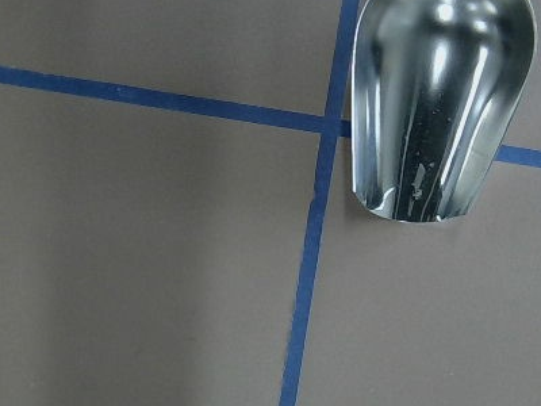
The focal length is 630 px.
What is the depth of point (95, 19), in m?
0.361
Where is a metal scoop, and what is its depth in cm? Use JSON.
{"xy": [440, 88], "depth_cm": 34.0}
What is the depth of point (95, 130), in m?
0.364
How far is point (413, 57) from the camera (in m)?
0.338
